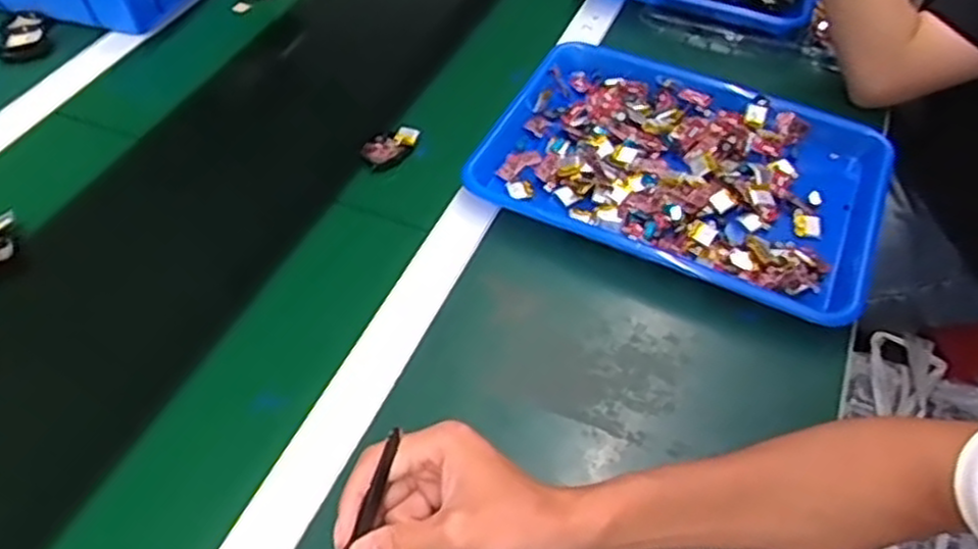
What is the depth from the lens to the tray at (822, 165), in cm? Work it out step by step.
Edges: (484, 138), (870, 282)
True size across the line of sight: about 36.7 cm
Size in pixels = sqrt((870 - 484)^2 + (282 - 138)^2) = 412 px
Focal length: about 770 px
Depth = focal length * true size / size in pixels = 770 * 36.7 / 412 = 68.6 cm
